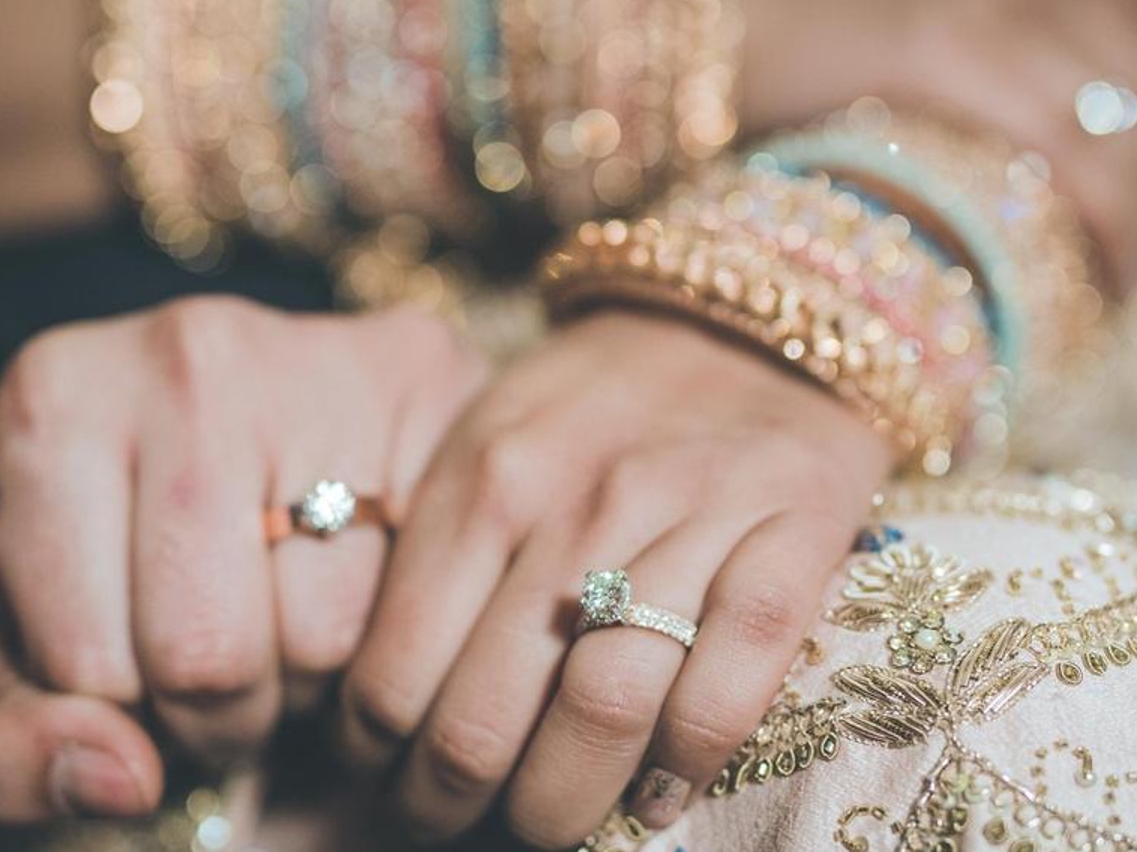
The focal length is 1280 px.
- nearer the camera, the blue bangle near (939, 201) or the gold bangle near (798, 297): The gold bangle.
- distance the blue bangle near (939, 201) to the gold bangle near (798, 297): 0.054 m.
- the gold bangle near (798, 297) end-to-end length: 0.066 m.
